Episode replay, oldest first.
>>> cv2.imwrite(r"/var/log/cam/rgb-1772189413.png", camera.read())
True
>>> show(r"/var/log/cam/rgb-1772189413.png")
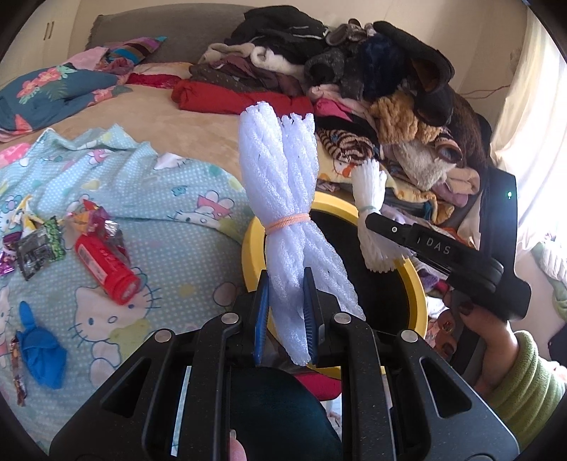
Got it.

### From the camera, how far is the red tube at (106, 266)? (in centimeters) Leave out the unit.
15.1

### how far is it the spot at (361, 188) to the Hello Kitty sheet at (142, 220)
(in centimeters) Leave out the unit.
27.6

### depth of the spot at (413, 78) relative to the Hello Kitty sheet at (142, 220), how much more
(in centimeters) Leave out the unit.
32.6

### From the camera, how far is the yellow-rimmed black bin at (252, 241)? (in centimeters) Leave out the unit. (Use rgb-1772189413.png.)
20.6

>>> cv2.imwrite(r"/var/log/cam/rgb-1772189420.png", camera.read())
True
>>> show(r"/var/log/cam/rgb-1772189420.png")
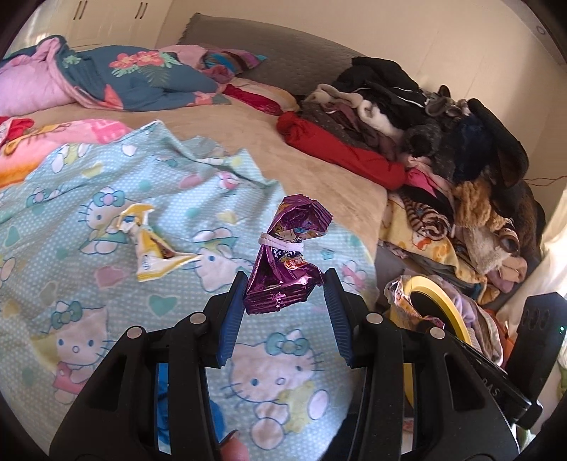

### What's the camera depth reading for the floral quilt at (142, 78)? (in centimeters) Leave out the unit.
48.8

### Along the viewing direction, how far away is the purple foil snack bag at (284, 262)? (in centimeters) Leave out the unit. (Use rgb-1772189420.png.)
12.6

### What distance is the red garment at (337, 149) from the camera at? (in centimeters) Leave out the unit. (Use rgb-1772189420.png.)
71.6

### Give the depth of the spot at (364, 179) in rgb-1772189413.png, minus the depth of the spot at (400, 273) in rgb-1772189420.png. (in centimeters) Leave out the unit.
-53.5

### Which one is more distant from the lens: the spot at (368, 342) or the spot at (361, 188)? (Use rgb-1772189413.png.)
spot at (361, 188)

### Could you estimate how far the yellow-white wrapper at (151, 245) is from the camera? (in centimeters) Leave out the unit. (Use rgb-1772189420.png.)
19.4

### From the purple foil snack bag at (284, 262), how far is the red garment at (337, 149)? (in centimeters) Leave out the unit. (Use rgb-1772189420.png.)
68.3

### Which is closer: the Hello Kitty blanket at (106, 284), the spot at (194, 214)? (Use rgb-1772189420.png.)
Hello Kitty blanket at (106, 284)

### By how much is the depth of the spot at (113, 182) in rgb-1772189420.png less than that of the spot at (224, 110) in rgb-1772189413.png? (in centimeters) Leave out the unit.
41.0

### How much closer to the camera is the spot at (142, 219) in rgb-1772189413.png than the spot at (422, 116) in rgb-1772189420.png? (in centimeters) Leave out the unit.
46.1

